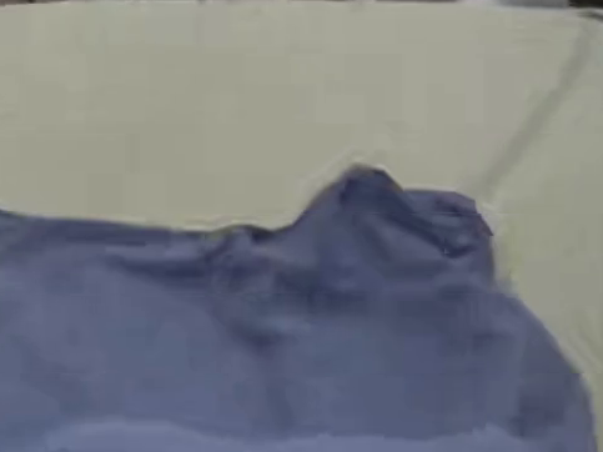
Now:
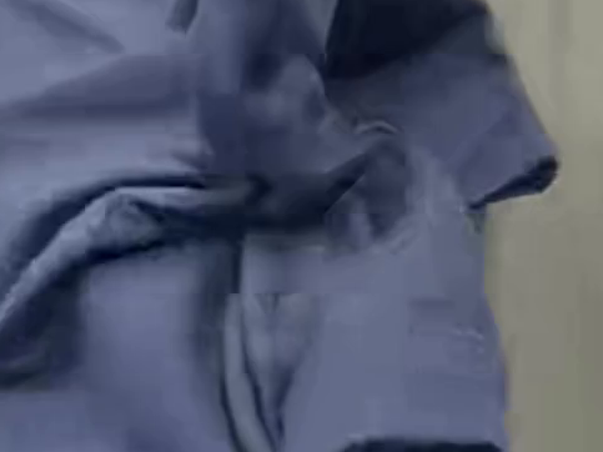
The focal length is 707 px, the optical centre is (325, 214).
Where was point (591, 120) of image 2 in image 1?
out of view
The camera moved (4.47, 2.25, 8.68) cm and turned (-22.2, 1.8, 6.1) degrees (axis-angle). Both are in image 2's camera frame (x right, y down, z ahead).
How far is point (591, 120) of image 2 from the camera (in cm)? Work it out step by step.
In image 1: out of view, so can't triangulate
Depth by eye ≈ 23.0 cm
